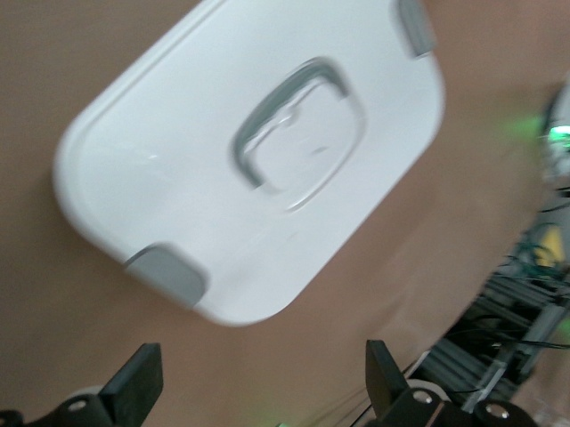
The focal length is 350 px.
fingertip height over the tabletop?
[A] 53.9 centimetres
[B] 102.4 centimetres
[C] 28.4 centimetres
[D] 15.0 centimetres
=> C
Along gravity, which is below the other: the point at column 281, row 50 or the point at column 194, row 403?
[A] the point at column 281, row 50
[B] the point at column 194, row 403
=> B
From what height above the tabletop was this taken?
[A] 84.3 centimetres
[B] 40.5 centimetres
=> B
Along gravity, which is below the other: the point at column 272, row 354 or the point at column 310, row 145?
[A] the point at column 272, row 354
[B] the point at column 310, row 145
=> A
